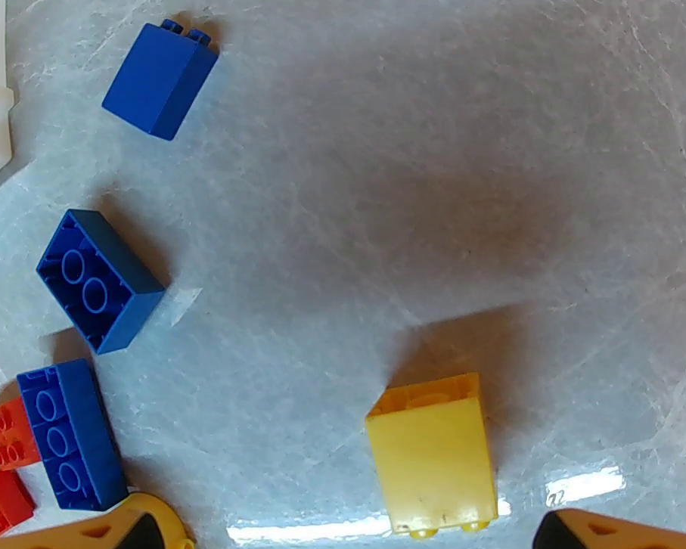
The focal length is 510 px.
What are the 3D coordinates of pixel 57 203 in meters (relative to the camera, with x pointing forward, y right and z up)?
(0.202, -0.129, 0.032)

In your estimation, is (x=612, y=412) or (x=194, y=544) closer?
(x=612, y=412)

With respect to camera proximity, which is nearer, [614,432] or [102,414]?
[614,432]

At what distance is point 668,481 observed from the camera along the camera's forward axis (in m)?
0.141

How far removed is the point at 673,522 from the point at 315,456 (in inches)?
5.55

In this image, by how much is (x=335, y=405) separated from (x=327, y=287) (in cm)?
4.1

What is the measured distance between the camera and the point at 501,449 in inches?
6.17

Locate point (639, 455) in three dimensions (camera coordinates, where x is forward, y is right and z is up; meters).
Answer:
(0.144, 0.103, -0.062)

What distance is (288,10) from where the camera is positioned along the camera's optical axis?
0.170 metres

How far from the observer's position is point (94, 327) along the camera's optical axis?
17.1 cm

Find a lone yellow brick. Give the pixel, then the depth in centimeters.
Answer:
(433, 451), 13.0 centimeters

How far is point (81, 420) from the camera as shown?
0.179m

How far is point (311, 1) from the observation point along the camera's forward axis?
0.550ft

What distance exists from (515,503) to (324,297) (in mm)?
98

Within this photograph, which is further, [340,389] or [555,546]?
[340,389]

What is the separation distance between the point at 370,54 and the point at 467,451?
5.12 inches

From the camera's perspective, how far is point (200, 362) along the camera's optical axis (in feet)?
0.603

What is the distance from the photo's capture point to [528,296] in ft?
0.503
